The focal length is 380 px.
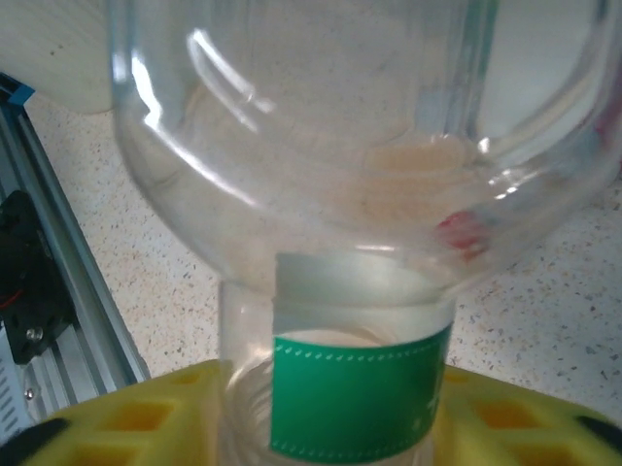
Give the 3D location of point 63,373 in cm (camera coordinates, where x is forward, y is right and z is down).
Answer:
(32.8, -21.7, 11.9)

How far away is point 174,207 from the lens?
0.309 m

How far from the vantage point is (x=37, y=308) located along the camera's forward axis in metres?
0.349

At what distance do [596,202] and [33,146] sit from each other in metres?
0.573

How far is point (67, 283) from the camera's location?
35.9 cm

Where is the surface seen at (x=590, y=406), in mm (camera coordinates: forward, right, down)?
(182, 134, 82)

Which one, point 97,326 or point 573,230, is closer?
point 573,230

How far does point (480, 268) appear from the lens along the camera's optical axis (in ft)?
0.716

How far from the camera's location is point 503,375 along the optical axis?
0.200 metres

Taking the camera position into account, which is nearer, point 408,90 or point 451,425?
point 451,425

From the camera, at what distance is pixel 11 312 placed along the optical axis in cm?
36.3

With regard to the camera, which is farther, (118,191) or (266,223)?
(118,191)

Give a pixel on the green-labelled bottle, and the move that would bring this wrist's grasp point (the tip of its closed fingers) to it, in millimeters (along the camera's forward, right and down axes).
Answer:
(350, 389), offset (-40, 4, -13)

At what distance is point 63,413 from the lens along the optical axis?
0.065m

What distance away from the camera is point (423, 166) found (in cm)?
24.1

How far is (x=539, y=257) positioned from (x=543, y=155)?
0.061 metres

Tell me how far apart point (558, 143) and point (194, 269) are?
26.4 centimetres

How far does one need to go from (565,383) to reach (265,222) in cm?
18.7
